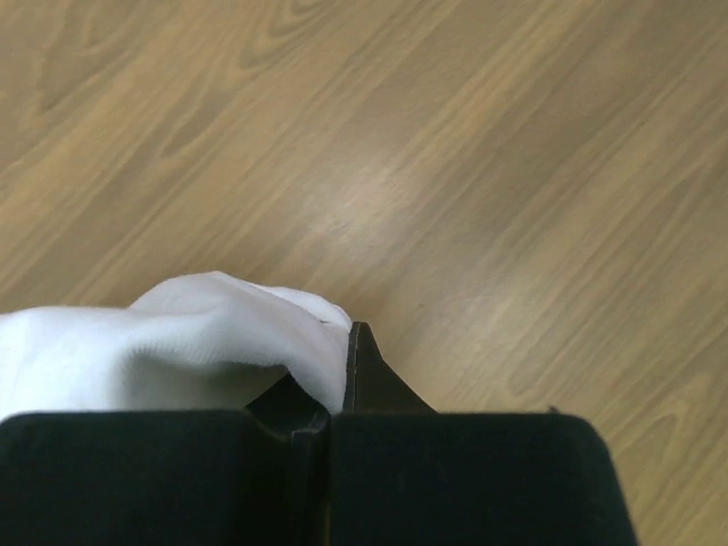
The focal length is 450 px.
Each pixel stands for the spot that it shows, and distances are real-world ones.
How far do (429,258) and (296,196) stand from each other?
74 mm

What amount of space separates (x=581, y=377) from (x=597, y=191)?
9.8cm

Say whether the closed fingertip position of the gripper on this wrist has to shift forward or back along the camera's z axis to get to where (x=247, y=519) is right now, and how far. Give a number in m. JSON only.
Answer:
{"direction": "back", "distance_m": 0.110}

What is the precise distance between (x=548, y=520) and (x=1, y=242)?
267mm

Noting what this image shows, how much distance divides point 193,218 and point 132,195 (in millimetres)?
32

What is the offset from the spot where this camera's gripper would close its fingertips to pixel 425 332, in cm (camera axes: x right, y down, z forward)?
(3.6, 1.0, 7.9)

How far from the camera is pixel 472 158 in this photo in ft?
0.76

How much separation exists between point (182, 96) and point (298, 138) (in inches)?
2.41

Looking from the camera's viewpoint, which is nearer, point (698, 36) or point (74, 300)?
point (74, 300)

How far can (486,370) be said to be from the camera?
23.0 cm

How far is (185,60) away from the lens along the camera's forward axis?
0.22 metres

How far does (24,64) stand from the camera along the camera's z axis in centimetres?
21.6

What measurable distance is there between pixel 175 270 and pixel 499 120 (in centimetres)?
18.2

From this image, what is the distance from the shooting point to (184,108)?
22.1cm

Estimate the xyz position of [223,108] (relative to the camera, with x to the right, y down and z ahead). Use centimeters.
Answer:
(-7.2, -8.3, 22.2)

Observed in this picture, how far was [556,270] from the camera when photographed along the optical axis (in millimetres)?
233

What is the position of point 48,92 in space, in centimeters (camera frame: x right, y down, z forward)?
(-15.7, -9.0, 21.7)

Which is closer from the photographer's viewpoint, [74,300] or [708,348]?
[74,300]

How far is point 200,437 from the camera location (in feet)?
0.11

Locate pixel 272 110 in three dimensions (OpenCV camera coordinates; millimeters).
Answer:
(-48, -83, 224)

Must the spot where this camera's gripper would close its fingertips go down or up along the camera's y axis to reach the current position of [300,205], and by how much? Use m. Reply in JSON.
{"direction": "up", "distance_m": 0.055}

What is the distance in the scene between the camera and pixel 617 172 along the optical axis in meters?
0.23

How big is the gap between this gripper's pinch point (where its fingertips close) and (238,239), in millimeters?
101

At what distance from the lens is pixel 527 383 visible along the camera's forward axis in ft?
0.76
